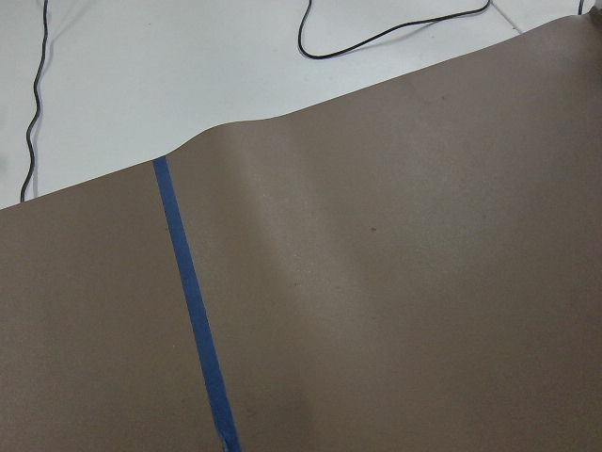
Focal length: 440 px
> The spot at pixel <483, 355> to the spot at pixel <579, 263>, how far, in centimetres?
approx. 8.3 centimetres
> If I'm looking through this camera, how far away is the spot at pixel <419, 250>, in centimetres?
approx. 27.2 centimetres
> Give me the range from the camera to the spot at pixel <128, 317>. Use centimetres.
approx. 26.8 centimetres
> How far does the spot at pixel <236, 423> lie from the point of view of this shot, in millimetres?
approx. 233 millimetres
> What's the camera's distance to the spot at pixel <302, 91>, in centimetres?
approx. 49.1 centimetres
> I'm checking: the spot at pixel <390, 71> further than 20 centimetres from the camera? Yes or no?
yes
